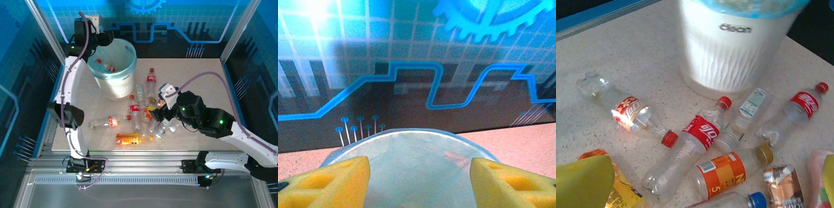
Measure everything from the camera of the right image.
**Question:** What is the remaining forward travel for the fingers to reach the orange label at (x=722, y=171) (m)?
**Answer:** 0.208 m

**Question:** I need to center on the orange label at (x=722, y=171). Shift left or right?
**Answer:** Right

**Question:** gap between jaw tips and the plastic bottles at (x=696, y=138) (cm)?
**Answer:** 33.2 cm

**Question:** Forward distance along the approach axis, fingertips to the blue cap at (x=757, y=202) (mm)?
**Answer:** 182 mm

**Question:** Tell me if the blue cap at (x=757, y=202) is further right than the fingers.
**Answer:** Yes

